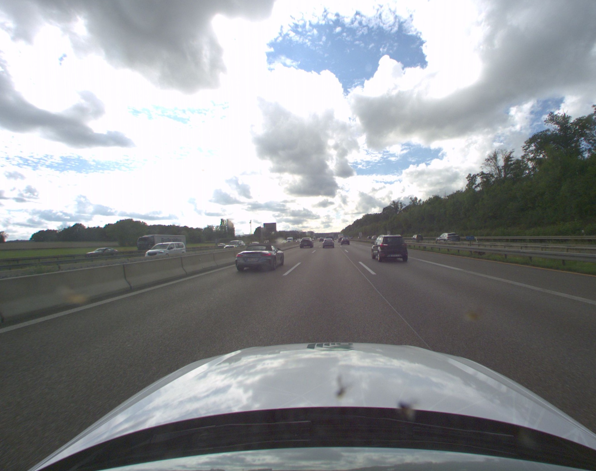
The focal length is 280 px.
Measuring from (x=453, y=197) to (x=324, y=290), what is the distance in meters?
63.8

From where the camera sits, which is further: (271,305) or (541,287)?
(541,287)

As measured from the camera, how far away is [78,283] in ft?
26.5

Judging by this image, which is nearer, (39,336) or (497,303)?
(39,336)

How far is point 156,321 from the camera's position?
5.57 m

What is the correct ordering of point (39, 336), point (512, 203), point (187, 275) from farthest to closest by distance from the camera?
point (512, 203) → point (187, 275) → point (39, 336)

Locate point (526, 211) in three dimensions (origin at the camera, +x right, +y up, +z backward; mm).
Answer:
(31516, 3300, -35626)

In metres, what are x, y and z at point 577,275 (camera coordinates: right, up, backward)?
(9.73, -1.38, -8.78)

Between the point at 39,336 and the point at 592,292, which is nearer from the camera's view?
the point at 39,336

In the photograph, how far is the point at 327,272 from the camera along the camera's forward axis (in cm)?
1222

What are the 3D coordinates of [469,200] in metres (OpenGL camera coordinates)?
(33.28, 6.64, -50.95)

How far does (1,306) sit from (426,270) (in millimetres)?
12467

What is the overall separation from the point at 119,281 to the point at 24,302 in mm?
2756

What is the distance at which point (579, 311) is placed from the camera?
4.79 meters

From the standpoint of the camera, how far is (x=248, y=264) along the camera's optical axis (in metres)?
11.6

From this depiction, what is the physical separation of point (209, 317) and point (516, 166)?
62.0 metres

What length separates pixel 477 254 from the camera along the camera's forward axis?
1803 cm

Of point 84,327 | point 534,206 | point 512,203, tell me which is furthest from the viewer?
point 512,203

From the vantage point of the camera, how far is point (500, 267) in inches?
467

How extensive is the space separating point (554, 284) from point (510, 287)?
157 centimetres

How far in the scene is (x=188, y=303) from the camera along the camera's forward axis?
7.17m

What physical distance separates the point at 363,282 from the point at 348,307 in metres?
3.26

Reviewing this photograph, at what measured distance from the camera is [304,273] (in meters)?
12.3
